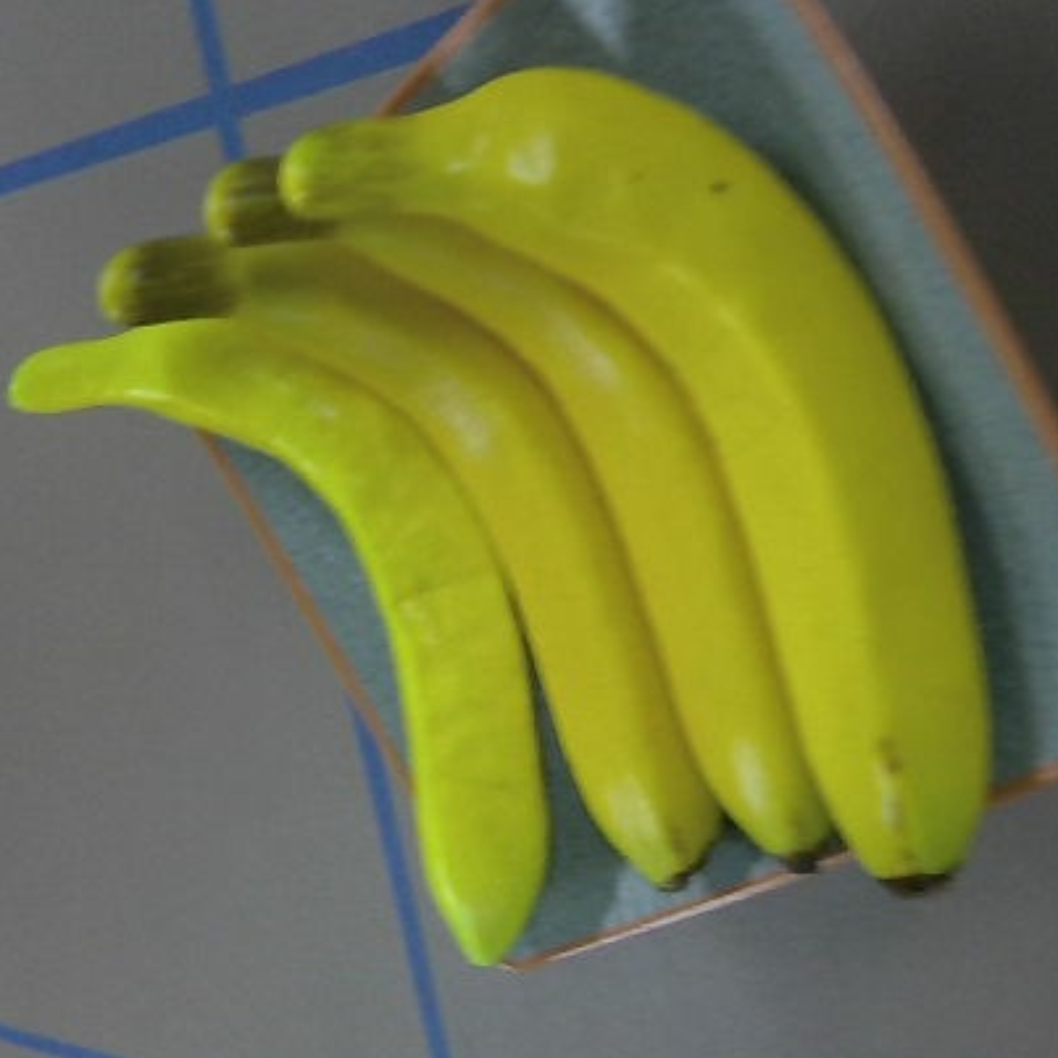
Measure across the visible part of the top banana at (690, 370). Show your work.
Actual span ≈ 16.4 cm
Endpoints: (455, 101), (985, 707)
Span in pixels = √((985 - 455)² + (707 - 101)²) = 805 px
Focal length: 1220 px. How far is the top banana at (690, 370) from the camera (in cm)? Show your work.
Depth = focal length × actual span / span in pixels = 1220 × 16.4 / 805 = 24.9 cm
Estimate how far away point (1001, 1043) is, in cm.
35.2
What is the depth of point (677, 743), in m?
0.296
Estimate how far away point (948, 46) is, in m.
0.284
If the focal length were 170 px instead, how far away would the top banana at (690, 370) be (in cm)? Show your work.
Depth = focal length × actual span / span in pixels = 170 × 16.4 / 805 = 3.5 cm
